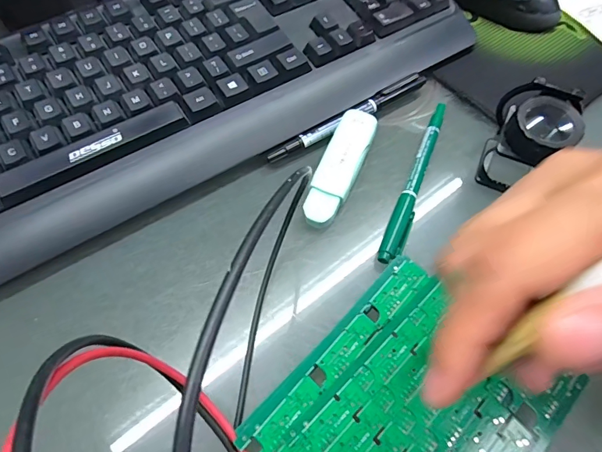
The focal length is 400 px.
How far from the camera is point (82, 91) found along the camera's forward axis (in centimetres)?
25.5

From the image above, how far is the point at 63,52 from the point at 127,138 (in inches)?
3.18

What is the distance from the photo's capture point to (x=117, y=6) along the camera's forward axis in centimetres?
28.7

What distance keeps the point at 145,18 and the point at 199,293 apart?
7.89 inches

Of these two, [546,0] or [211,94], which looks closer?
[211,94]

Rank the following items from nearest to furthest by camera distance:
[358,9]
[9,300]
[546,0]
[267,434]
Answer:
[267,434] < [9,300] < [358,9] < [546,0]

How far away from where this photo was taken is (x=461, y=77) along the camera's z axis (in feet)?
1.057

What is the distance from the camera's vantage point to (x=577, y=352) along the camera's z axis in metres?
0.092

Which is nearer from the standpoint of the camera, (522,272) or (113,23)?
(522,272)

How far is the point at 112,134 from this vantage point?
244mm

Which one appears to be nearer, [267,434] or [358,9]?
[267,434]

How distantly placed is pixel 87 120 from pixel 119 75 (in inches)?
1.56

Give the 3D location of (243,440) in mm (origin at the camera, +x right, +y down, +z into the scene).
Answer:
(-26, 98, 184)

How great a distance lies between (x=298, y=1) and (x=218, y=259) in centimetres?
21.4

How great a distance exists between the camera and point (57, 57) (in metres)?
0.263

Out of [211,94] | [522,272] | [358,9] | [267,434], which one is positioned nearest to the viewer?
[522,272]

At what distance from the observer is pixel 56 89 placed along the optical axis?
0.254 m

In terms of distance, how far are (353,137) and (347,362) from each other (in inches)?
5.58

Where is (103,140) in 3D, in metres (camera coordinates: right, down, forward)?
(-0.119, -0.052, 0.242)

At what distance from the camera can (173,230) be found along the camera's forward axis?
25.1 cm

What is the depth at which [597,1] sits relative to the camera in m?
0.376

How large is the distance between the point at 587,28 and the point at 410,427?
38.1 centimetres

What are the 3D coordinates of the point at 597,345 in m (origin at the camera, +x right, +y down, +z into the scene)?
(0.067, 0.027, 0.091)
